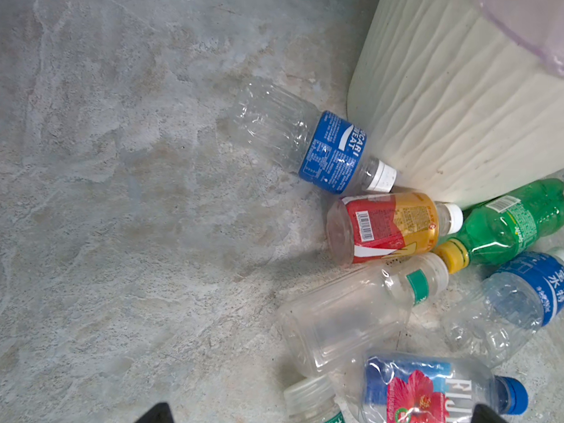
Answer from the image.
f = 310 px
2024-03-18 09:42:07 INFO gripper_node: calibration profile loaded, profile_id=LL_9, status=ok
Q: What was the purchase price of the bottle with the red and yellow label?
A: The photo cannot show that.
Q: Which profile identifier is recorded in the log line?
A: The recorded profile identifier is LL_9.
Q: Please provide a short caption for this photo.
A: Plastic bottles lying on a grey floor
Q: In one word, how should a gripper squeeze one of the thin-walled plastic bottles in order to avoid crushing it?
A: Gently
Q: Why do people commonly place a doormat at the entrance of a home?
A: A doormat allows people to wipe dirt and moisture from their shoes before entering.
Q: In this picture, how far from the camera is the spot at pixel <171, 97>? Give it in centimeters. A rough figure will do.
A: 34
